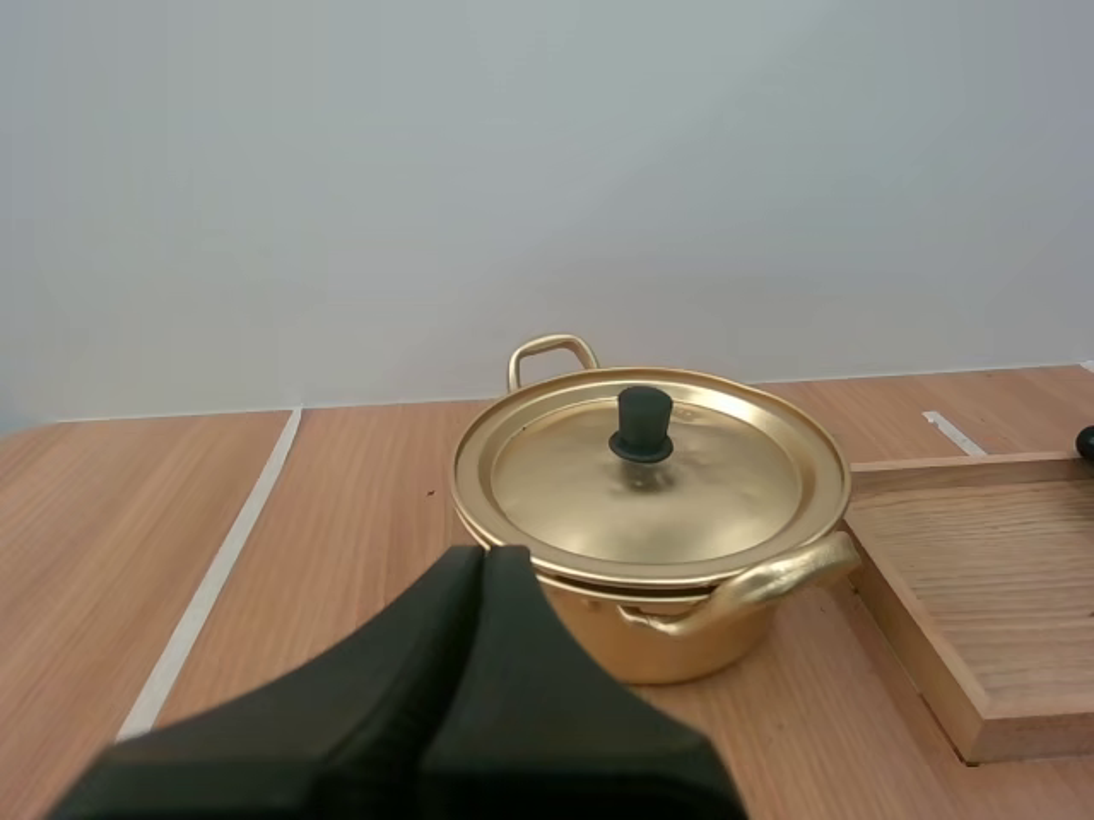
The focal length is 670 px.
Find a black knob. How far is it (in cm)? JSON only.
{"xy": [643, 443], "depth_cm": 28.6}
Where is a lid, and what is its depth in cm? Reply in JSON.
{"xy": [636, 477], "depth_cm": 27.6}
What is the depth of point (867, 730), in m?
0.255
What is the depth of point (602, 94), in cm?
40.8
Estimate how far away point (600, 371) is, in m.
0.365
